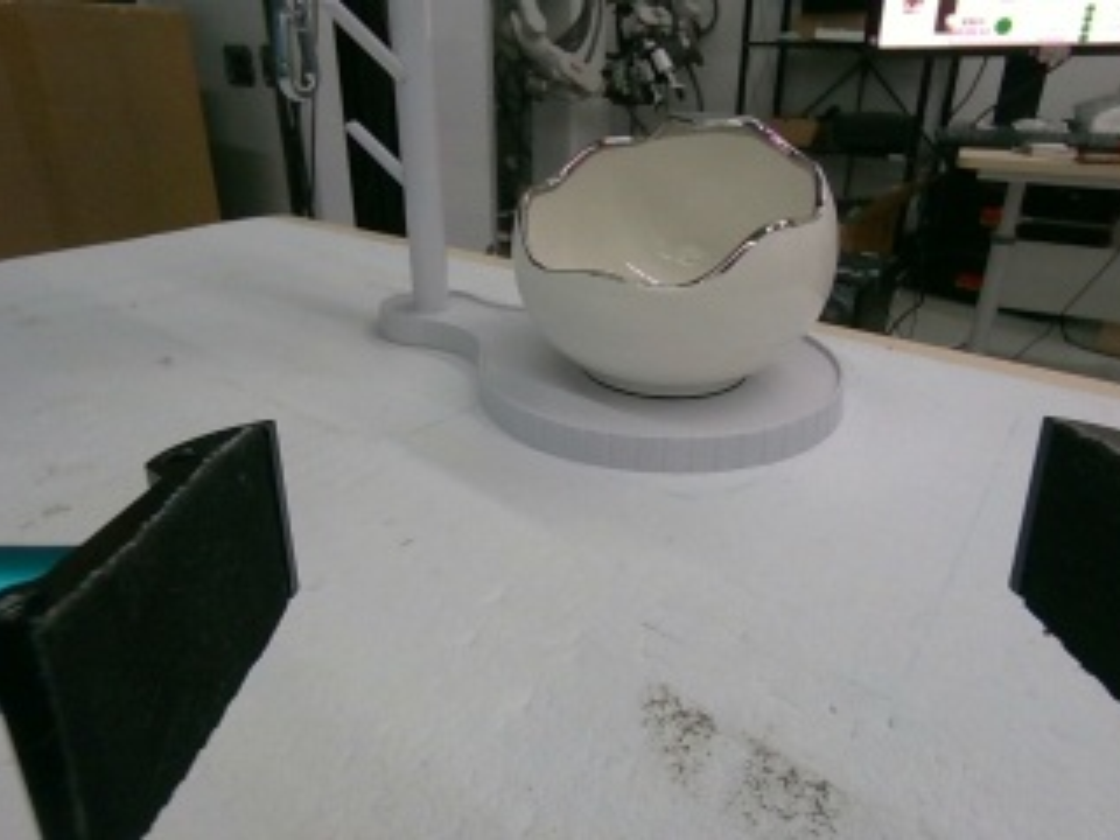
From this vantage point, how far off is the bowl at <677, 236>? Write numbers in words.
three hundred sixty-five millimetres
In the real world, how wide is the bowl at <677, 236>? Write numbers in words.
one hundred twenty-three millimetres
